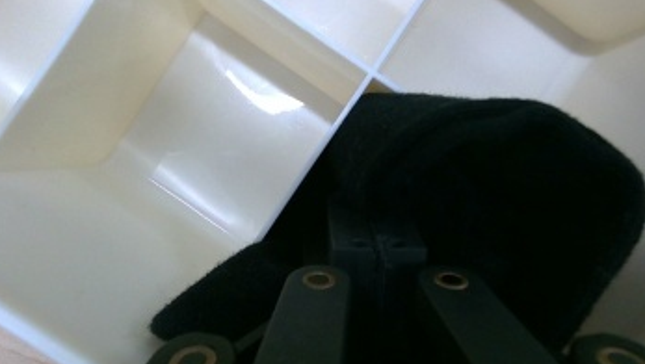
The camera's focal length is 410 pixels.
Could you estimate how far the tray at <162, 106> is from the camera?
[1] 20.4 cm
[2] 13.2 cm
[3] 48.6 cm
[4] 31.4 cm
2

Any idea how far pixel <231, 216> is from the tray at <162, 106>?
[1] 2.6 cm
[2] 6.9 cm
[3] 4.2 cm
3

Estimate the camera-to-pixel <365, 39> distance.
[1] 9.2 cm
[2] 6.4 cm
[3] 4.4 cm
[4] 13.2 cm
4

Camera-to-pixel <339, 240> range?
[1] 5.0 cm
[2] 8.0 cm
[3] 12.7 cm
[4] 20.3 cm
2

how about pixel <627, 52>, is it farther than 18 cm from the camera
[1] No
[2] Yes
1

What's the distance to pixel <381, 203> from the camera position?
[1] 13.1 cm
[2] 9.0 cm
2

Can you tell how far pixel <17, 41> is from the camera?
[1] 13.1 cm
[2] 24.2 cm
1

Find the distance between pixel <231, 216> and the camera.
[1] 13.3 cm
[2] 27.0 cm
1

